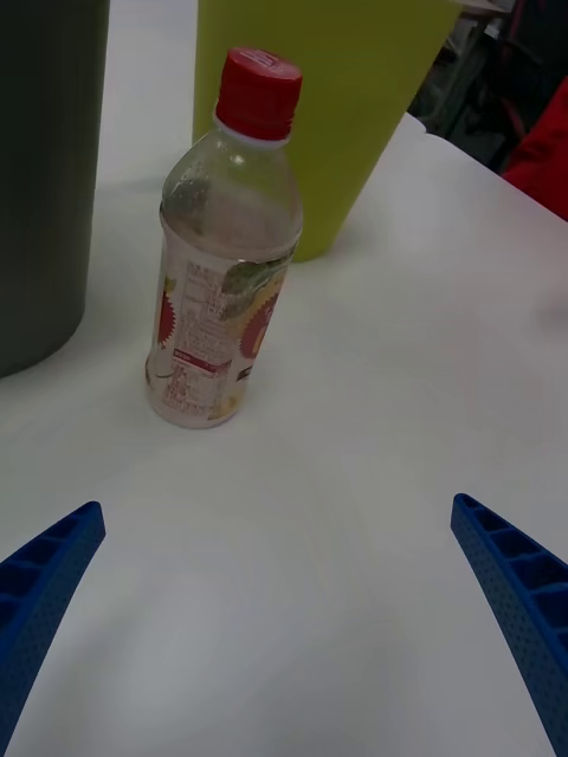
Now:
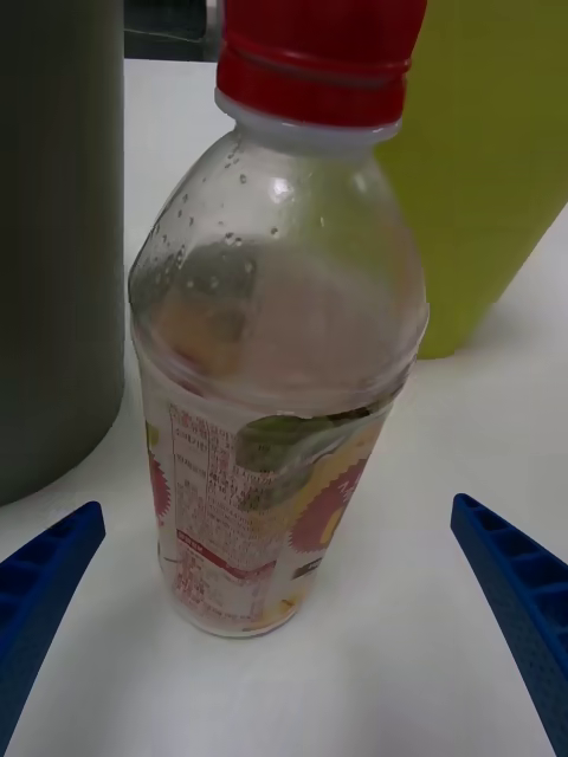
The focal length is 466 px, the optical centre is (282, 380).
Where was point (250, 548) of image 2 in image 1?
[220, 349]
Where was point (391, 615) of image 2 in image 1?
[290, 411]
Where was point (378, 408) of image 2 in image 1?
[284, 260]
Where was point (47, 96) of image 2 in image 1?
[88, 89]
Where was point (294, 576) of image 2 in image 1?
[237, 378]
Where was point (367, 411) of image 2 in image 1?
[280, 261]
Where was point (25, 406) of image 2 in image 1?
[48, 290]
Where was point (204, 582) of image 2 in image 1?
[187, 385]
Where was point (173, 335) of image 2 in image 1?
[195, 226]
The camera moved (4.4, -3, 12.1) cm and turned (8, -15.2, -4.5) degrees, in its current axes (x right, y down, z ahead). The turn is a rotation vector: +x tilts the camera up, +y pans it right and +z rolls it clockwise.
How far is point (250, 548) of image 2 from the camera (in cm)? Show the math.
Same point in image 1: (220, 349)
Lens distortion: small
Corrected for the turn = (220, 349) rotated by (-8, 15.2, 4.5) degrees = (344, 415)
Disparity in y = 415 - 548 = -133 px
Pixels from centre = 415 - 380 = 35 px
Depth = (focal length * move down - pixels from centre * move ahead) / disparity = (466 * (-3) - 35 * 12.1) / (-133) = (-1398 - 423.5) / (-133) = -1821.5 / (-133) = 13.7 cm
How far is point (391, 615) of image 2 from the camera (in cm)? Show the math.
Same point in image 1: (290, 411)
Lens distortion: small
Corrected for the turn = (290, 411) rotated by (-8, 15.2, 4.5) degrees = (413, 486)
Disparity in y = 486 - 615 = -129 px
Pixels from centre = 486 - 380 = 106 px
Depth = (focal length * move down - pixels from centre * move ahead) / disparity = (466 * (-3) - 106 * 12.1) / (-129) = (-1398 - 1282.6) / (-129) = -2680.6 / (-129) = 20.8 cm
